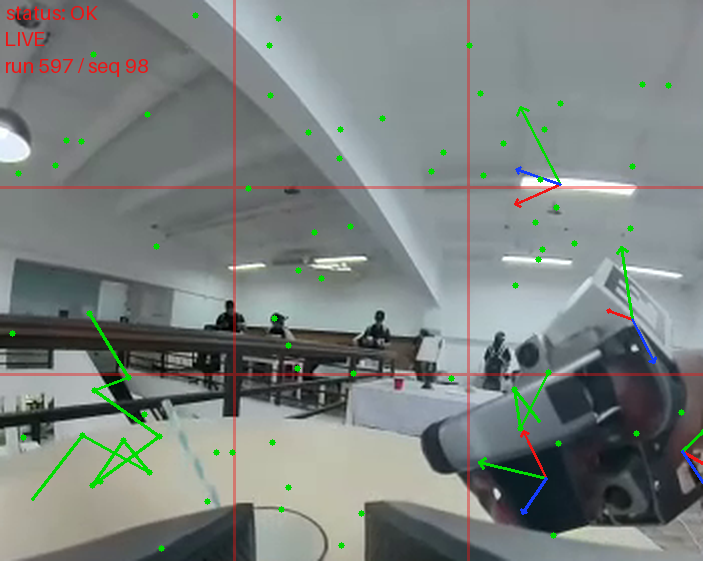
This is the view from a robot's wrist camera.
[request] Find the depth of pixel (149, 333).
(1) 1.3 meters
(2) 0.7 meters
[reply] 2
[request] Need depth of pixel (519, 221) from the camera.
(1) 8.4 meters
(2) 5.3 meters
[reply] 2
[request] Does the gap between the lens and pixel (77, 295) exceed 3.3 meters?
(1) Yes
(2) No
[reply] 1
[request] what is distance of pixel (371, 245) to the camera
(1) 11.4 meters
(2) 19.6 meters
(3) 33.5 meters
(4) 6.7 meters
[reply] 4
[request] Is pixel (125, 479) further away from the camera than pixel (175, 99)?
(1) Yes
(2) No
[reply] 2
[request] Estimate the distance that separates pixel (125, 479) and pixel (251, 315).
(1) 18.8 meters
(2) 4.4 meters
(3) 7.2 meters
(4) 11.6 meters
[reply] 3
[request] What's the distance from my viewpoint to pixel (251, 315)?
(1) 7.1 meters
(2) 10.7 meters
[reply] 1
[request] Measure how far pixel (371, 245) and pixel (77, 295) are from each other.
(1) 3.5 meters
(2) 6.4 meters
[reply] 2
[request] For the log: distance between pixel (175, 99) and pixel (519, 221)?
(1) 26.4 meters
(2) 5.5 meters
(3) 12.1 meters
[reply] 2
